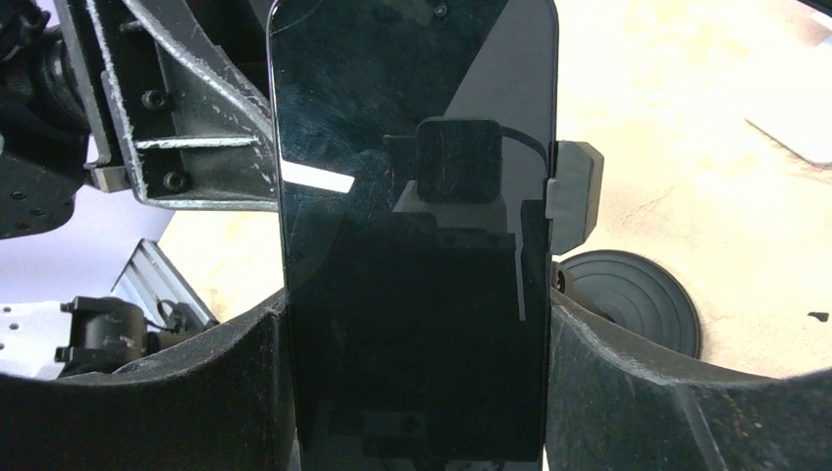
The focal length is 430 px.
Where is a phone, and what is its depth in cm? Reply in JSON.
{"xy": [414, 78], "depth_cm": 10.3}
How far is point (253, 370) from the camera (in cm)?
9.3
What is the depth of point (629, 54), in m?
0.346
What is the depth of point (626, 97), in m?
0.336
